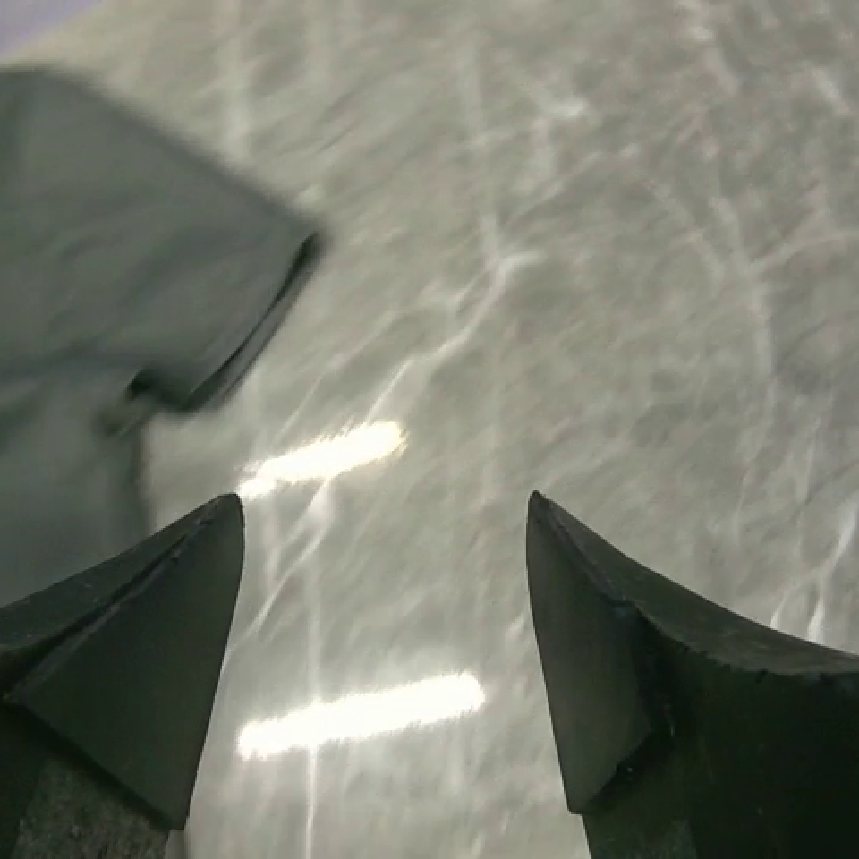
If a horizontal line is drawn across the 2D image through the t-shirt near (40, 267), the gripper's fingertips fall below it.
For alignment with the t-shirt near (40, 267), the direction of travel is left.
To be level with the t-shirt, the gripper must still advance 20cm.
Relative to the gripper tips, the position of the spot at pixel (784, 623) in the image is lower.
